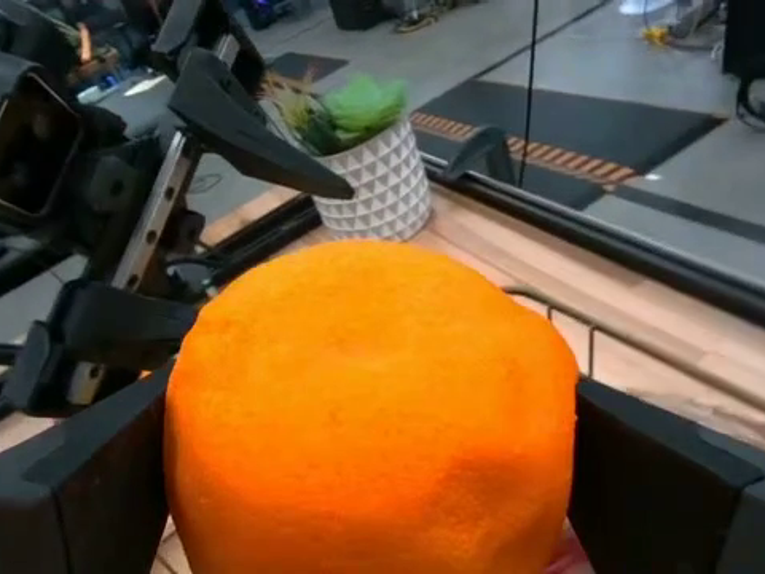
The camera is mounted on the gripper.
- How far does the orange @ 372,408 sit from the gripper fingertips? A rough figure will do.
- around 4 cm
